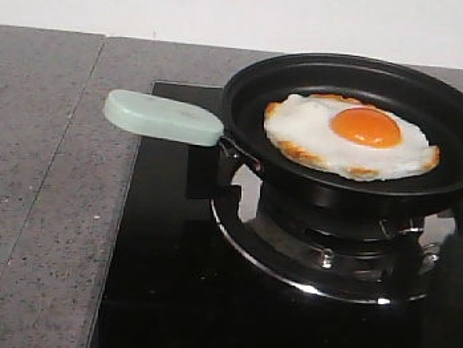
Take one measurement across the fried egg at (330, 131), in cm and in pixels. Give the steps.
Real size ≈ 10.7 cm
Edge pixels: (266, 113), (436, 163)
Size in pixels = sqrt((436 - 266)^2 + (163 - 113)^2) = 177 px
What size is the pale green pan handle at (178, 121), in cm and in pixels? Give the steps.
Real size ≈ 6.3 cm
Edge pixels: (104, 106), (222, 130)
Size in pixels = sqrt((222 - 104)^2 + (130 - 106)^2) = 120 px
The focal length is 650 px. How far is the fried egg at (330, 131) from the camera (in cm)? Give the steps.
Depth = focal length * real size / size in pixels = 650 * 10.7 / 177 = 39.3 cm
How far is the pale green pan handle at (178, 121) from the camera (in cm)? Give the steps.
Depth = focal length * real size / size in pixels = 650 * 6.3 / 120 = 34.1 cm
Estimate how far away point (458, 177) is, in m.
0.379
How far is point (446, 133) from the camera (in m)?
0.436
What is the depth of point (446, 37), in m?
0.673
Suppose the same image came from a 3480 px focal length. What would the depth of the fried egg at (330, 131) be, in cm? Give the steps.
Depth = focal length * real size / size in pixels = 3480 * 10.7 / 177 = 210.4 cm
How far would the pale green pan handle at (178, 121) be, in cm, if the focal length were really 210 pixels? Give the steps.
Depth = focal length * real size / size in pixels = 210 * 6.3 / 120 = 11.0 cm
